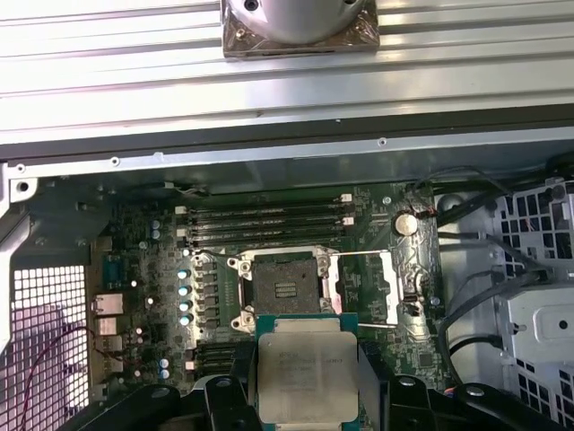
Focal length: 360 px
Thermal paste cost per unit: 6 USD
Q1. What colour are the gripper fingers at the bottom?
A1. Black

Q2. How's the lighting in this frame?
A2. It's bright on the metal panel at the top and dimmer inside the case, but still clear enough to see the parts.

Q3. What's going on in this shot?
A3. A black gripper is holding a processor over the open socket of a motherboard inside a metal computer case.

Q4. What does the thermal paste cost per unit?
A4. 6 USD

Q5. how far behind the spot at pixel 34,215, depth-wise, is the point at 363,287?
A5. About 12.0cm.

